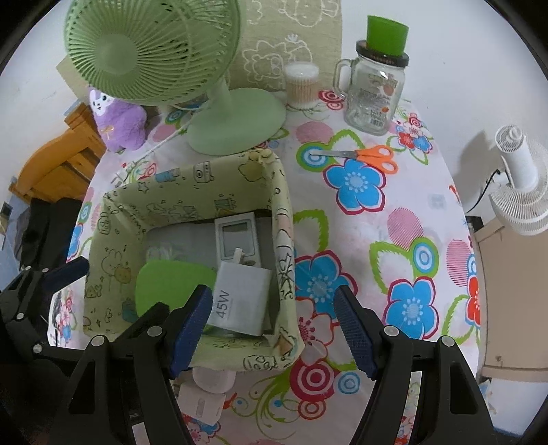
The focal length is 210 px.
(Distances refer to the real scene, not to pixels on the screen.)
### what is distance between point (218, 227) and point (353, 203)
Answer in a sentence.
Taking depth into account, point (218, 227) and point (353, 203) are 6 in apart.

### Depth of point (353, 203) from the viewer? Tell me briefly.
Point (353, 203) appears at a camera distance of 9 in.

### Ranking point (438, 179) and point (269, 322) by distance from the camera, which comes out farther? Answer in a sentence.
In this photo, of point (438, 179) and point (269, 322), the more distant one is point (438, 179).

### Let me know the depth of point (218, 227). Answer in a sentence.
Relative to the camera, point (218, 227) sits at a depth of 8 in.

